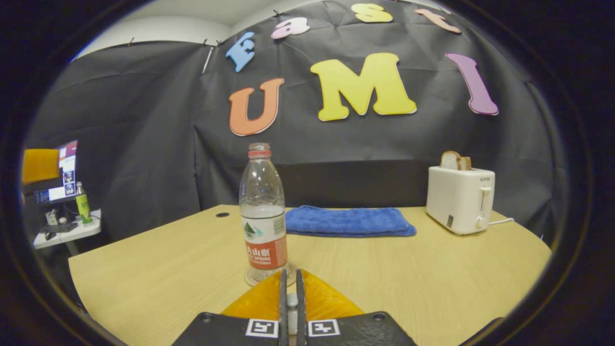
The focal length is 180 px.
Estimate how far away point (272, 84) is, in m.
0.702
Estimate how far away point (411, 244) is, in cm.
31.1
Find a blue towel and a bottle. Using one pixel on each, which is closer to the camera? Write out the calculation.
Blue towel: at (312, 221), depth ≈ 48.0 cm
Bottle: at (261, 201), depth ≈ 22.1 cm
Comparison: 22.1 < 48.0
Closer: bottle
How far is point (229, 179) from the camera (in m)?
0.832
